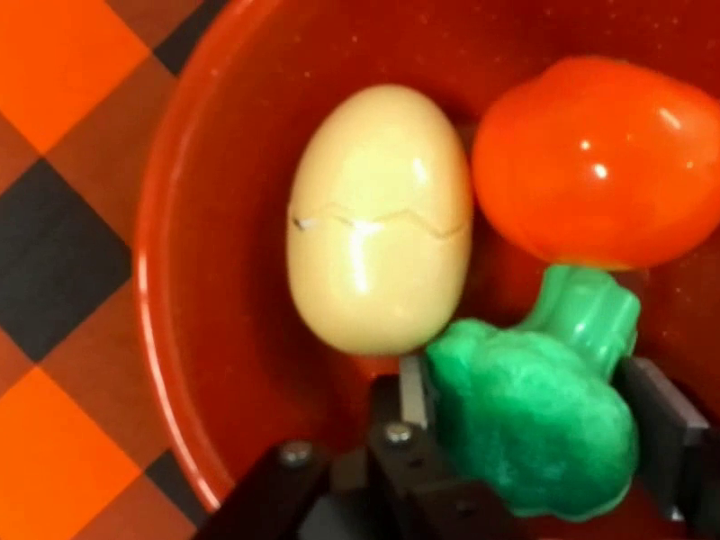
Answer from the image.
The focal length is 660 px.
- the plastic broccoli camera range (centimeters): 14.4
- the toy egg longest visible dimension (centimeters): 6.3
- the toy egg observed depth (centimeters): 14.5
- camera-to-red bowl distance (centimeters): 14.6
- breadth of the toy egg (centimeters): 4.3
